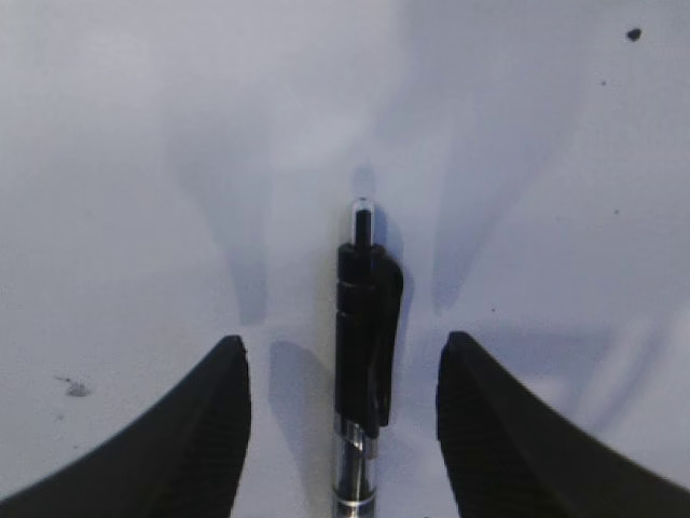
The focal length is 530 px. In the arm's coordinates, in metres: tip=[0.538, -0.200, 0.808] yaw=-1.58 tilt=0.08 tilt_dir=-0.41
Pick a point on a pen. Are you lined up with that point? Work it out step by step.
Pen: pixel (370, 277)
Spot straight below the gripper: (340, 337)
Error right in the picture ≈ 0.007 m
Error up in the picture ≈ 0.015 m
Picture right, in the arm's axes = (cos(yaw), sin(yaw)) = (cos(-1.58), sin(-1.58)) = (-0.009, -1.000)
Picture up, in the arm's axes = (-sin(yaw), cos(yaw)) = (1.000, -0.009)
Move = error right × picture right + error up × picture up = 0.007 × (-0.009, -1.000) + 0.015 × (1.000, -0.009) = (0.015, -0.007) m
Goal = tip + move = (0.538, -0.200) + (0.015, -0.007) = (0.553, -0.207) m
Length of the move = √(0.015² + (-0.007)²) = 0.017 m
Lined up (within 0.02 m)? 0.017 < 0.02, so yes
